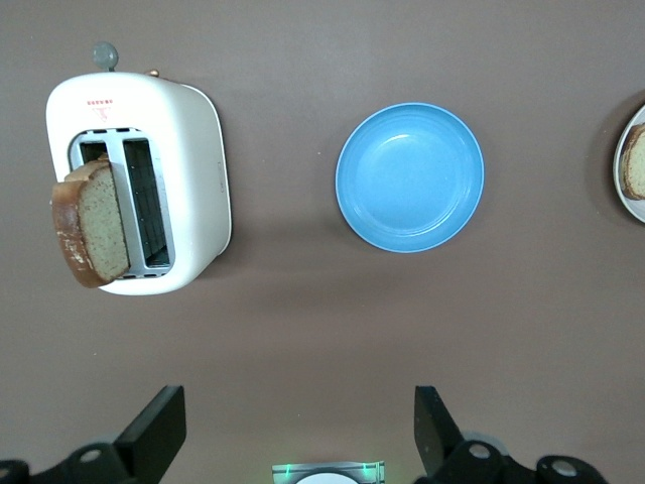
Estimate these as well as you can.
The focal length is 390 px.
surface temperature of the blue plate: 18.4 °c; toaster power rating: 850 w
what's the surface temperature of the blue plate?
18.4 °c

In camera terms, does the TCP go up or down to point at the white toaster at pixel (192,182)?
Up

To line the hand up with the blue plate at pixel (410,176), how far left or right, and how far up or down?
12.6 cm to the right; 12.4 cm up

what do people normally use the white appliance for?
toasting bread

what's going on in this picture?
a robot gripper is above a grayish-brown surface with a white toaster, bread slices and a couple of plates on it.

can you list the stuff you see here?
there's a white toaster, two slices of bread, a blue plate, part of a white plate and the dark gripper fingers.

Relative to the gripper, how far over to the left or right is the white toaster at pixel (192,182)?
12.5 cm to the left

